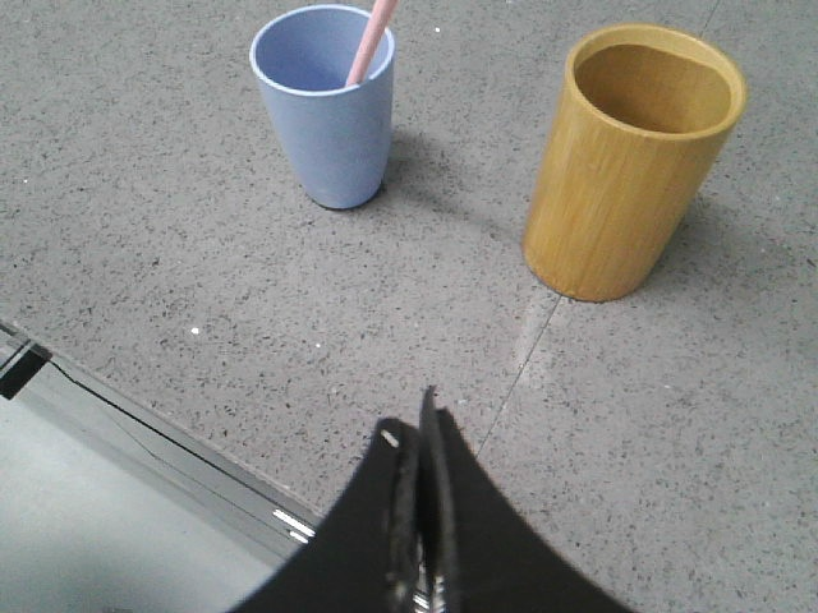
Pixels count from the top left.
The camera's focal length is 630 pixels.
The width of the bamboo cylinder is 7.5 centimeters.
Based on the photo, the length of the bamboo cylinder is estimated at 14.7 centimeters.
